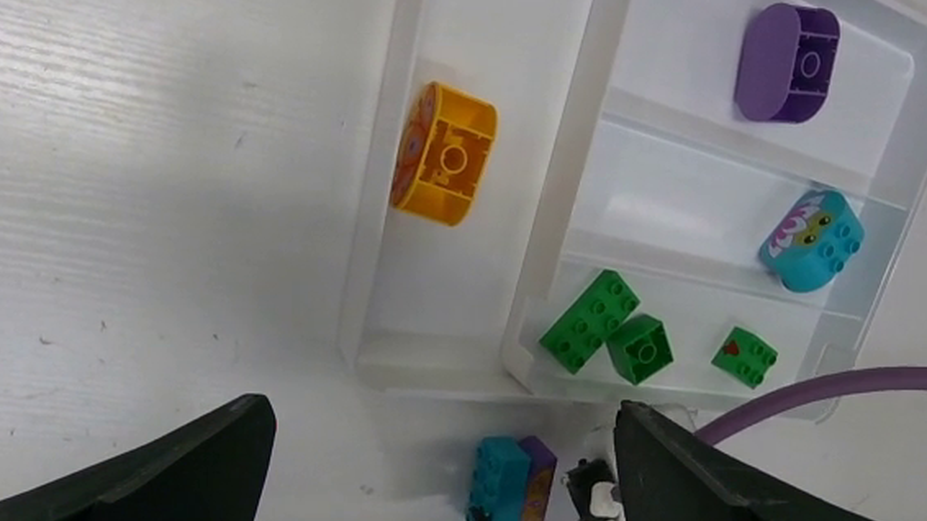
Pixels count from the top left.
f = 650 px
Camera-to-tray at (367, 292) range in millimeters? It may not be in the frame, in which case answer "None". 324 mm.
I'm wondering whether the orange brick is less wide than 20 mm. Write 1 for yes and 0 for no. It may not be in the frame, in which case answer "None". 0
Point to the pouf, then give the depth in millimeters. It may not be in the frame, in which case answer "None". None
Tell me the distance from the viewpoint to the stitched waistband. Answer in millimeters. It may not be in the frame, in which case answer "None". None
